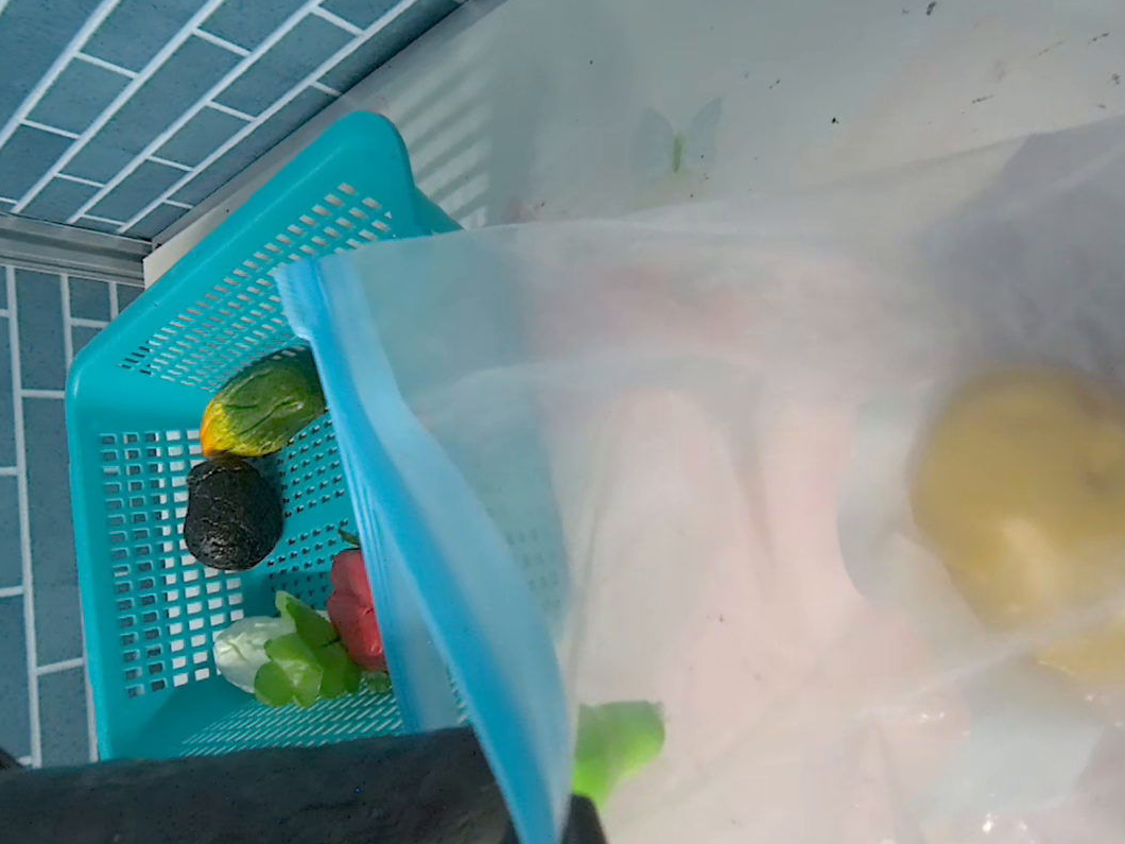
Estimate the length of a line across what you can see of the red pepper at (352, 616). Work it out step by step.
True span ≈ 5.5 cm
Endpoints: (340, 554), (362, 667)
Span in pixels = √((362 - 340)² + (667 - 554)²) = 115 px
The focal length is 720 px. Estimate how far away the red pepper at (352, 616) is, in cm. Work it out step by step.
Depth = focal length × true span / span in pixels = 720 × 5.5 / 115 = 34.4 cm
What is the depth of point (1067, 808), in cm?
21.8
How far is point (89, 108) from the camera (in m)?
0.488
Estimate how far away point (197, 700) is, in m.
0.482
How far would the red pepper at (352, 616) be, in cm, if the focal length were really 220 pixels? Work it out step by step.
Depth = focal length × true span / span in pixels = 220 × 5.5 / 115 = 10.5 cm
